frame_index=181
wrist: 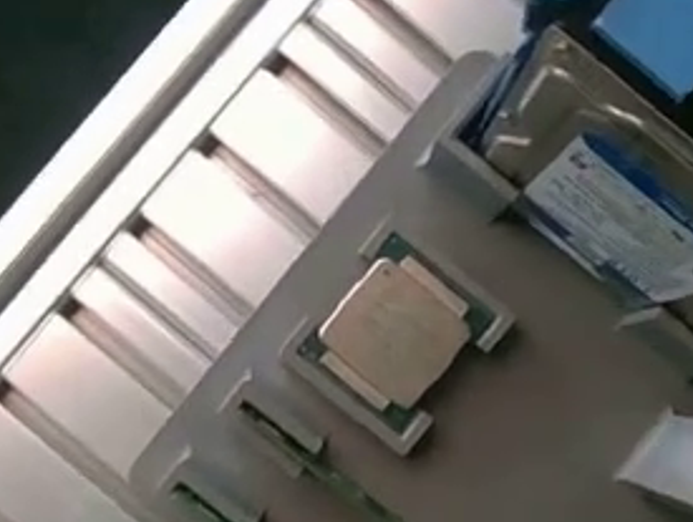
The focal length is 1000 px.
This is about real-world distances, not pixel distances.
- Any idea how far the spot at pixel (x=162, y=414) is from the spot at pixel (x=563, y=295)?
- 0.15 m.
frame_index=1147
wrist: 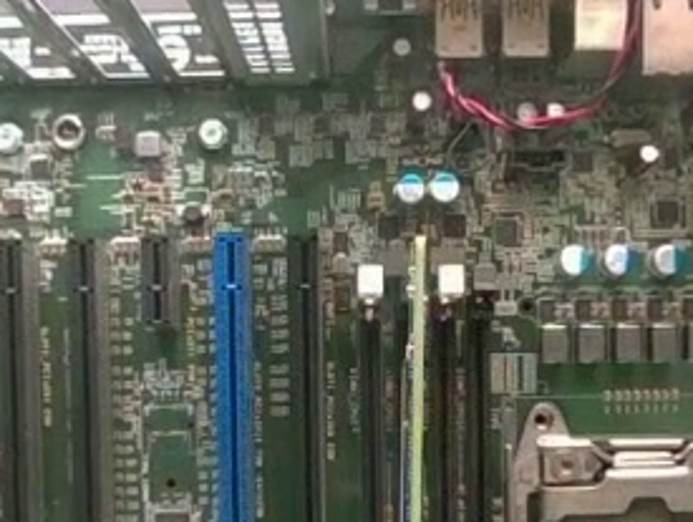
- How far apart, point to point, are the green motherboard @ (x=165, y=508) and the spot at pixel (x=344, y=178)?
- 0.11 m.
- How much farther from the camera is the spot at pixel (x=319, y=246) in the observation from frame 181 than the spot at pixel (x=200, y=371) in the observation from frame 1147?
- 0.09 m.
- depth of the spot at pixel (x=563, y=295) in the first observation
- 0.37 m.
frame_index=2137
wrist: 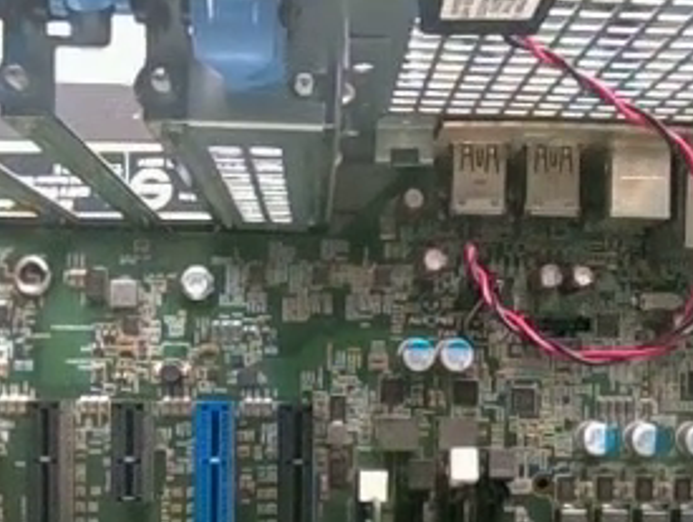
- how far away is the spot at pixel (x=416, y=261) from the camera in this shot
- 0.26 m.
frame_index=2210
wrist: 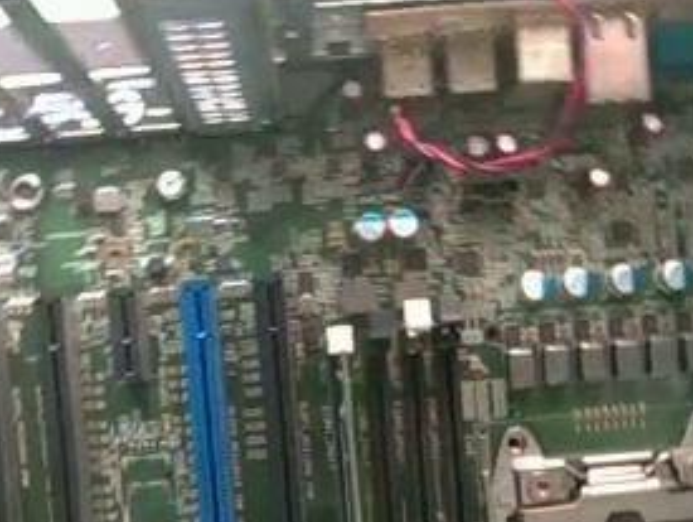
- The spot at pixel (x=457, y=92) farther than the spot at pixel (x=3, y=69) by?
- 0.06 m.
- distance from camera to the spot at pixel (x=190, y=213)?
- 0.29 m.
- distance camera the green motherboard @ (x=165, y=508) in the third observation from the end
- 0.28 m.
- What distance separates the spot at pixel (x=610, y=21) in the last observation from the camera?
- 0.27 m.
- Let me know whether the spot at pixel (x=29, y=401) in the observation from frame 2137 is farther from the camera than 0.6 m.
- Nope.
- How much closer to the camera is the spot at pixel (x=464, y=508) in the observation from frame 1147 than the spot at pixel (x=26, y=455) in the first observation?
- 0.09 m.
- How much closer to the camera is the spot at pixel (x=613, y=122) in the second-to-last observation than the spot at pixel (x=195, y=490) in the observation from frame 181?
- 0.11 m.
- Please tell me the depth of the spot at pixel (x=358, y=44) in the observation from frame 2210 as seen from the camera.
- 0.27 m.
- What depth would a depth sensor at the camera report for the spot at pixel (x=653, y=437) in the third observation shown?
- 0.25 m.
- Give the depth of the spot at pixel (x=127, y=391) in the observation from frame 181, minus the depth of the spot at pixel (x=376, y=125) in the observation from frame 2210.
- 0.07 m.
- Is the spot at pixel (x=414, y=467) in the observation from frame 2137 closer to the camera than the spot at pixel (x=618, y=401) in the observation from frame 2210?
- Yep.
